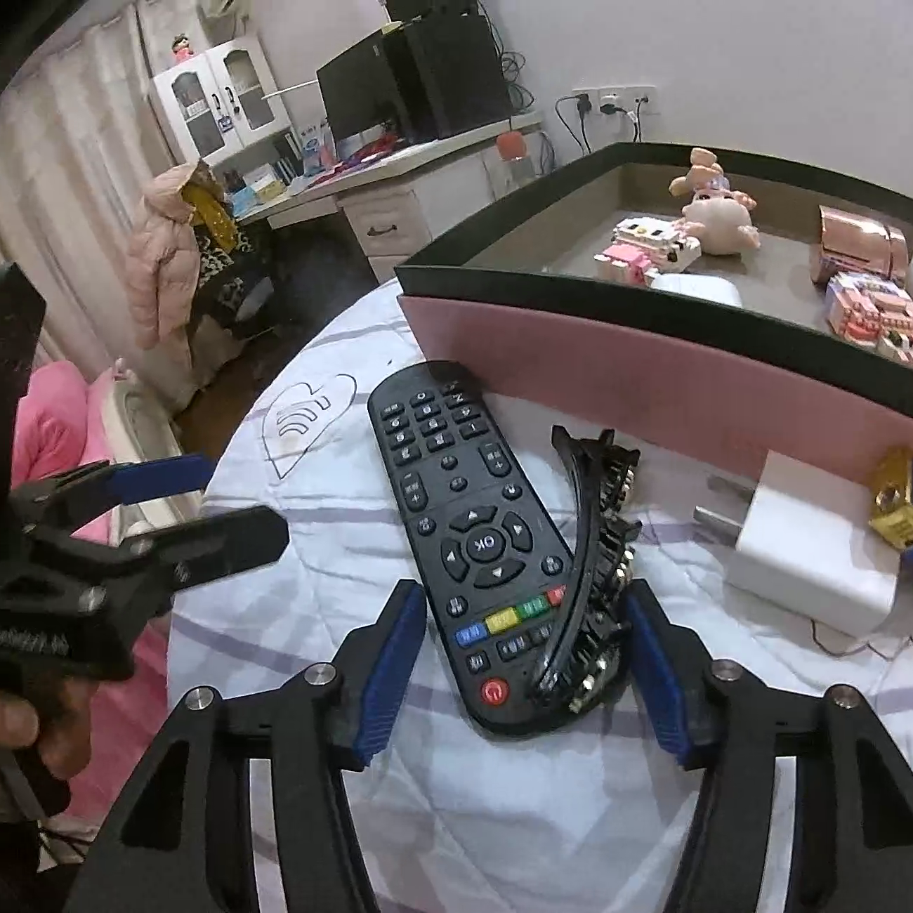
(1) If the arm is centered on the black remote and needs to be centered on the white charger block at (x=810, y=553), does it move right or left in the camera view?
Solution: right
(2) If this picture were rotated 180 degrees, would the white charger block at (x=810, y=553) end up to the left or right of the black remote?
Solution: left
